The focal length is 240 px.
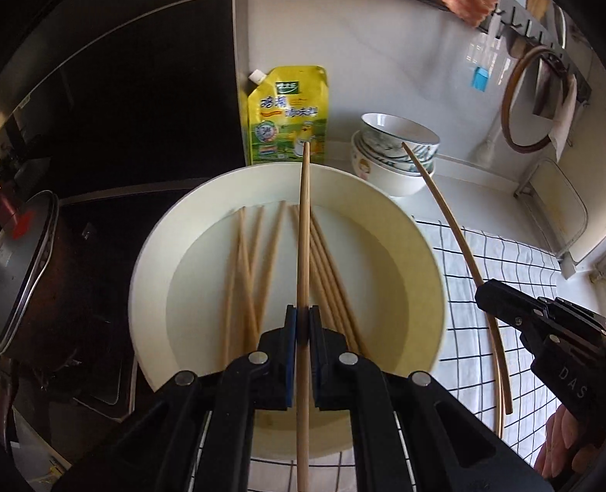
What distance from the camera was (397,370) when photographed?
0.626ft

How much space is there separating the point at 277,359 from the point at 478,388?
290 mm

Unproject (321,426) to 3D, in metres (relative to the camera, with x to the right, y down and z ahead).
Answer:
(0.017, 0.158, 0.163)

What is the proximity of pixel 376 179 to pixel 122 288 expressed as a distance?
37.2cm

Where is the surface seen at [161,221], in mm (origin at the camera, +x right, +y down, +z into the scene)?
(-143, -26, 209)

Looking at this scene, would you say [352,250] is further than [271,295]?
Yes

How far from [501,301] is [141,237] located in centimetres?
40.5

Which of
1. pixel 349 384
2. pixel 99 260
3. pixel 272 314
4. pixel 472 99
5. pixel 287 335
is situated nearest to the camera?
pixel 349 384

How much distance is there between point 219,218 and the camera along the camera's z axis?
0.282 m

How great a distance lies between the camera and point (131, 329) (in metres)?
0.144

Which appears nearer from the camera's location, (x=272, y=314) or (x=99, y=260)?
(x=272, y=314)

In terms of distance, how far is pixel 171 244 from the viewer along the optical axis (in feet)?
0.747

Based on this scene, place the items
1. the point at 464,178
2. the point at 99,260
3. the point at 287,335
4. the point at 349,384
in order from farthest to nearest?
the point at 464,178 → the point at 99,260 → the point at 287,335 → the point at 349,384

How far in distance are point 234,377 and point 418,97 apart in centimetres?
44.1

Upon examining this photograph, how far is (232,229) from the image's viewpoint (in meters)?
0.276

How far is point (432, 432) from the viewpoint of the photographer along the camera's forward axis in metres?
0.042

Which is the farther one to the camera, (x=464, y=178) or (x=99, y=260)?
(x=464, y=178)

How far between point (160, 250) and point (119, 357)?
0.136 m

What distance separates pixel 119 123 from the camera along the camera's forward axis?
24.3cm

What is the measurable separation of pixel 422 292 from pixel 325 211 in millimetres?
154

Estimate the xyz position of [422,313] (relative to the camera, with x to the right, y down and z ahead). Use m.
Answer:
(0.118, 0.066, 0.206)

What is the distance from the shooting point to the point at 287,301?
9.09 inches

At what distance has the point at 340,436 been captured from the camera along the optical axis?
0.129 m
